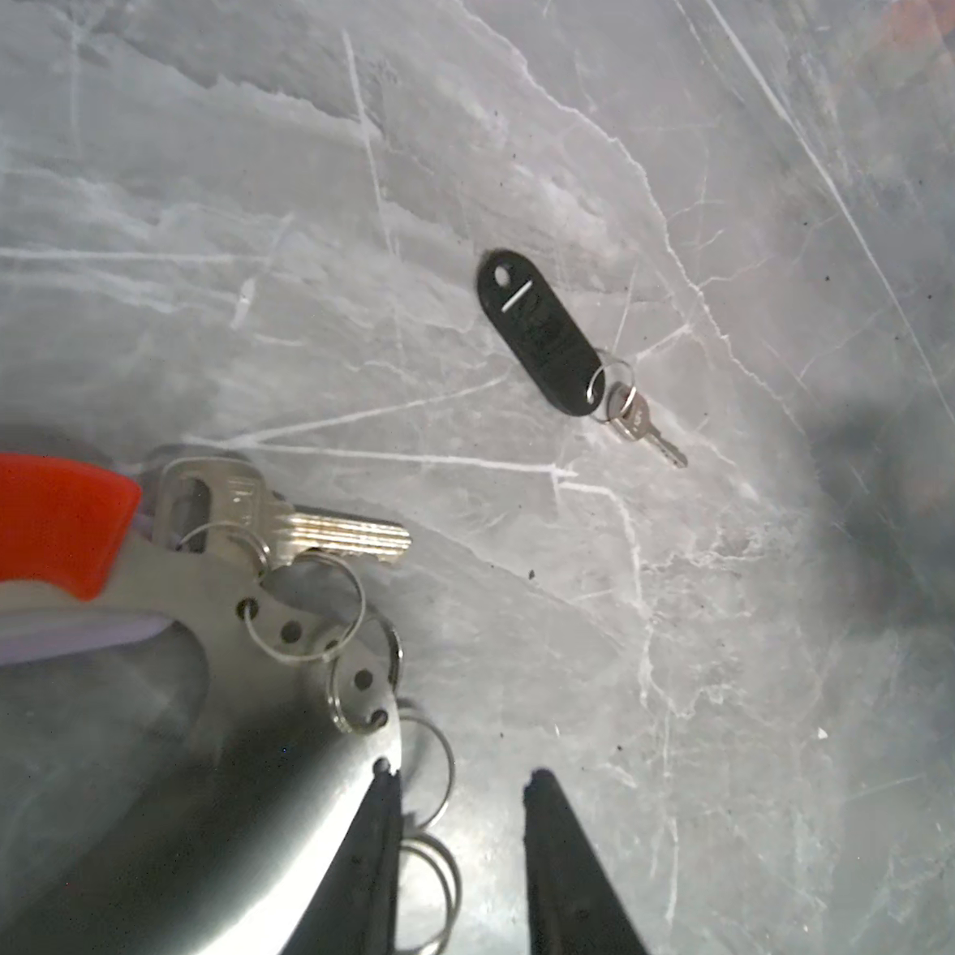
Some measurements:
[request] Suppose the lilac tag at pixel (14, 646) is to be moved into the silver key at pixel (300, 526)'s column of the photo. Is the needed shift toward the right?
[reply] Yes
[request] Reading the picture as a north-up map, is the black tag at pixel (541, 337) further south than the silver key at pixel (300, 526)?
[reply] No
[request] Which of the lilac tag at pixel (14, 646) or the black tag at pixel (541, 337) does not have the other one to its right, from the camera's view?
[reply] The black tag
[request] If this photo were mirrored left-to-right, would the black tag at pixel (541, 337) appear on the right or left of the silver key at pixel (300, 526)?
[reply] Left
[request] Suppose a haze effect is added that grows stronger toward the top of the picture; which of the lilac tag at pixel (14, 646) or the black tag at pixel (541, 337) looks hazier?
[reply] The black tag
